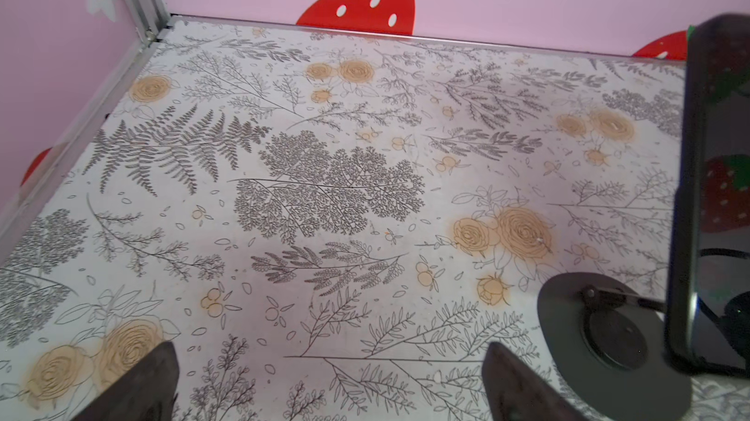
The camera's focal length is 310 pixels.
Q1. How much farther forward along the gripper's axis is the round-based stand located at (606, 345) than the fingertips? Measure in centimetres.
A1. Approximately 6.0 centimeters

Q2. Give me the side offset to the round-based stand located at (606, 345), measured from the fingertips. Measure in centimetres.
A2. Right by 16.3 centimeters

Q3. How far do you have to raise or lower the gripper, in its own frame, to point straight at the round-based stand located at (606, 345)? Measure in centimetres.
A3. Down by 7.9 centimeters

